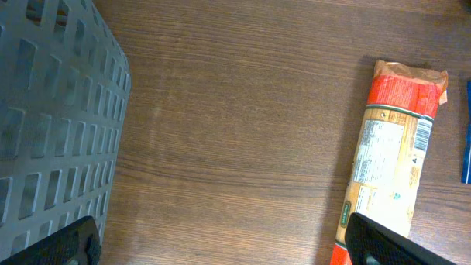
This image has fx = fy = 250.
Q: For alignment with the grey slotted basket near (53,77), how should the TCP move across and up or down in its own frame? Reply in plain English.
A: 121 millimetres to the left and 34 millimetres up in the gripper frame.
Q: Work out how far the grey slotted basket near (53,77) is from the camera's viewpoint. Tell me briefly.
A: 177 millimetres or so.
